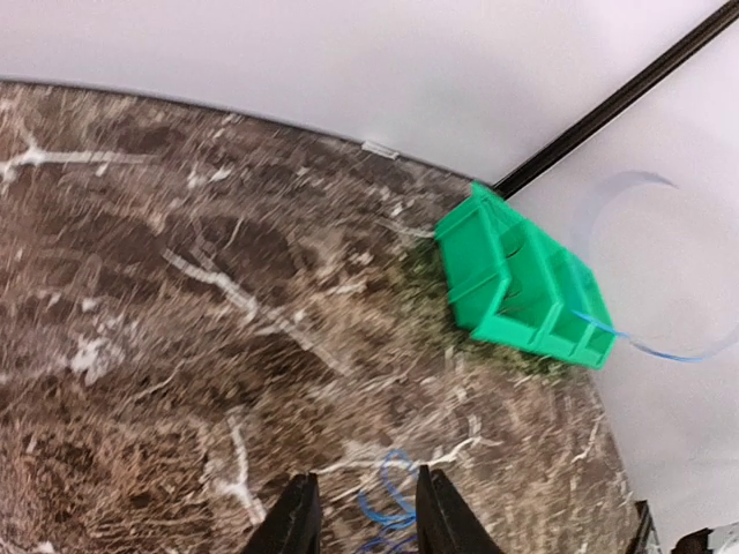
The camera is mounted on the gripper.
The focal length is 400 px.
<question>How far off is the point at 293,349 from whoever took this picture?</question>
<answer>Maybe 28.5 centimetres.</answer>
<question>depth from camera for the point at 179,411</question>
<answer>Estimated at 21.1 centimetres.</answer>
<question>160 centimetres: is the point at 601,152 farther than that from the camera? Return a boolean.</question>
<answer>false</answer>
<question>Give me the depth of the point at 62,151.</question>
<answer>Its depth is about 23.2 centimetres.</answer>
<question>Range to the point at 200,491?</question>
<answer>It's 19.4 centimetres away.</answer>
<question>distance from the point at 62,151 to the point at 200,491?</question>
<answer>Just about 26.0 centimetres.</answer>
